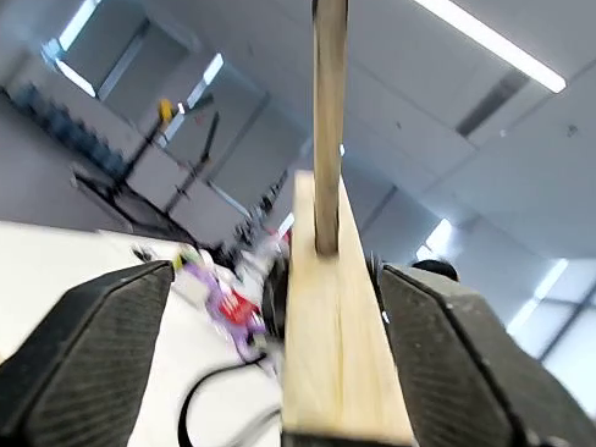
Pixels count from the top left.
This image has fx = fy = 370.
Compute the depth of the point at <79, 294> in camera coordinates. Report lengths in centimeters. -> 6.7 cm
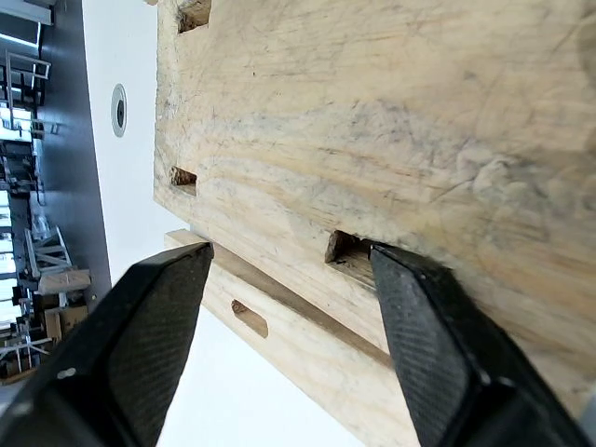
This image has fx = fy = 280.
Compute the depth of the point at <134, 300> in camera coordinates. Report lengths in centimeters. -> 6.1 cm
